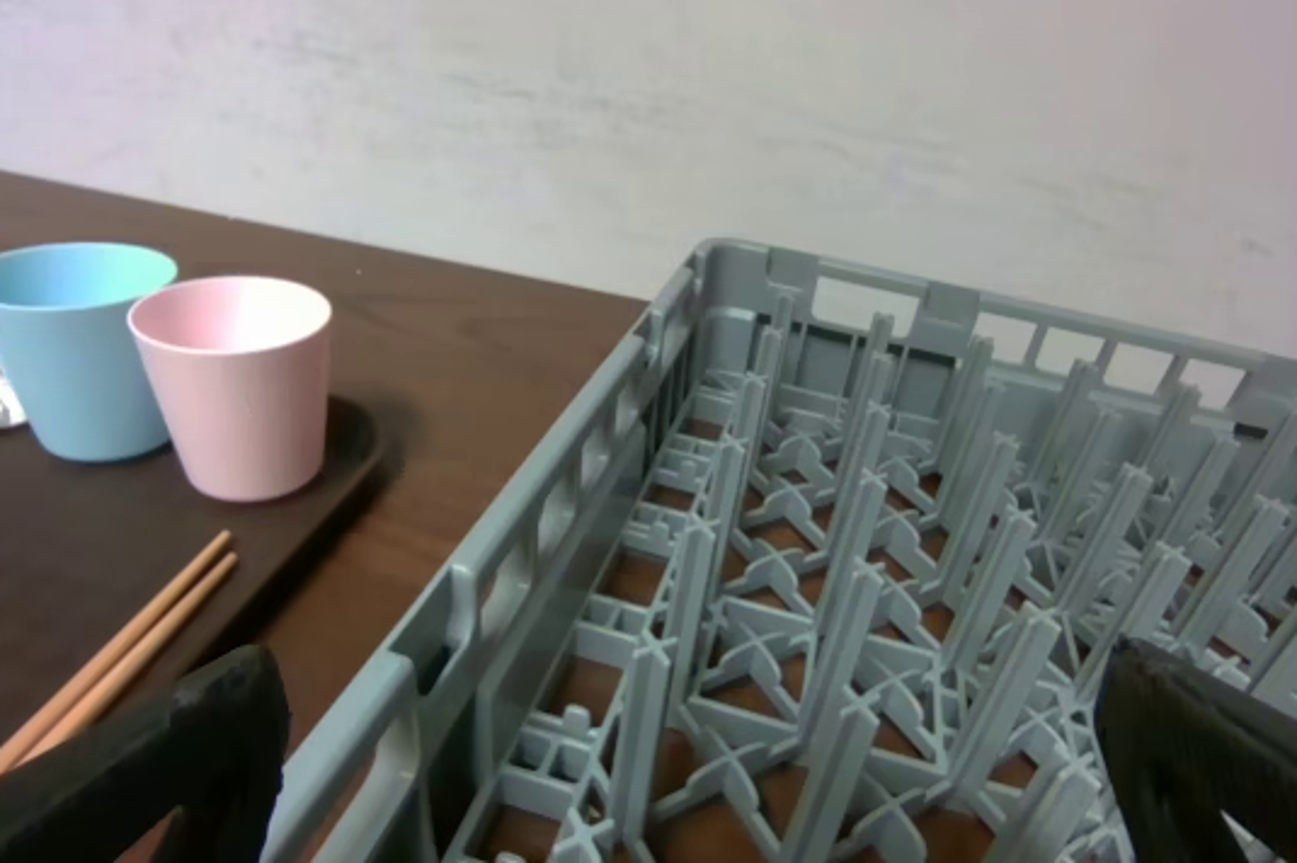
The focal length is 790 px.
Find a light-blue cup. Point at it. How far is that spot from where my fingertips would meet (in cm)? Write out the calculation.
Where the fingertips would meet: at (696, 711), depth ≈ 9.5 cm
Light-blue cup: at (71, 318), depth ≈ 31.4 cm
Ahead = object depth - fingertip depth = 31.4 - 9.5 = 21.9 cm
Right of the fingertips ≈ -25.2 cm
Down from the fingertips ≈ -7.7 cm
Distance = √(ahead² + right² + down²) = √(21.9² + (-25.2)² + (-7.7)²) = 34.3 cm
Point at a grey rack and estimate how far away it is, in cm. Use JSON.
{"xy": [745, 648], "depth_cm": 29.8}
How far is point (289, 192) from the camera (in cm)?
63.4
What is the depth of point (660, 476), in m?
0.403
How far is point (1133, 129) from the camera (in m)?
0.513
